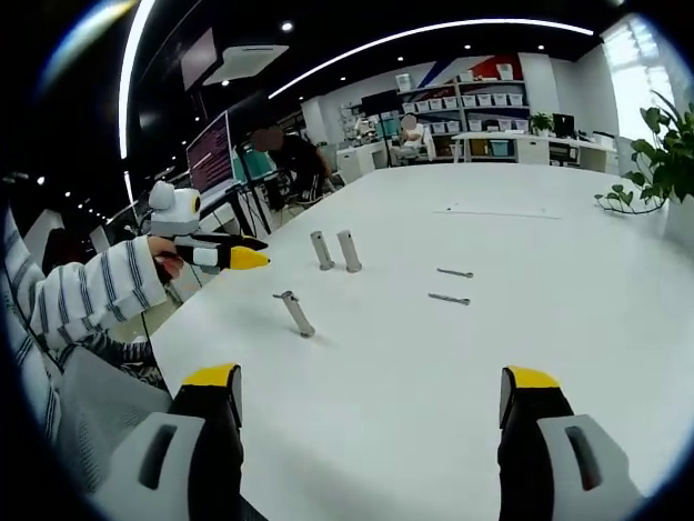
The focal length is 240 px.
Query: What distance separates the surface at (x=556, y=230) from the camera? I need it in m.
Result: That's 0.295 m.
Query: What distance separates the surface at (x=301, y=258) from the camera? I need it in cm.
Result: It's about 46.4 cm away.
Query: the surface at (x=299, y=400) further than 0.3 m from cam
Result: No
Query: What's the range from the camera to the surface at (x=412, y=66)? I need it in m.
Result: It's about 3.924 m away.
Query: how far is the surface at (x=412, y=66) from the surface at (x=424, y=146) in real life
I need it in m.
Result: Estimated: 2.449 m.
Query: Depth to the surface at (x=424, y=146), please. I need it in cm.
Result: About 377.4 cm from the camera.
